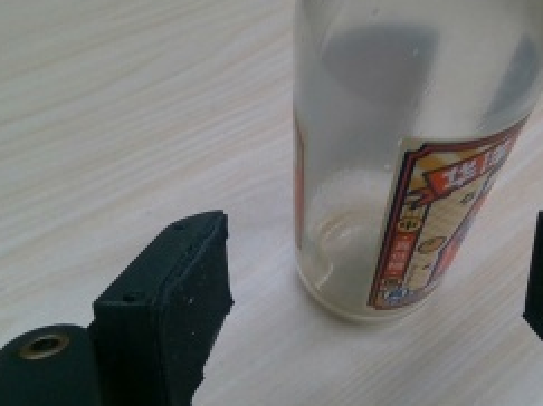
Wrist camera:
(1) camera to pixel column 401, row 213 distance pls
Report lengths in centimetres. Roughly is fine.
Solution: 12 centimetres from the camera.
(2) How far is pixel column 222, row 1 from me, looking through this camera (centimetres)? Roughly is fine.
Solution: About 33 centimetres from the camera.
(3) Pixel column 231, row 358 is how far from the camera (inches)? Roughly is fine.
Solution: 7 inches or so.
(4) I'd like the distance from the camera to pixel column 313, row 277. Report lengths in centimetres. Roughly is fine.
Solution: 17 centimetres from the camera.
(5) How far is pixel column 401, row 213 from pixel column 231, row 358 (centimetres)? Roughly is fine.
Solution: Approximately 10 centimetres.
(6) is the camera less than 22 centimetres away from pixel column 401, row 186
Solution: yes
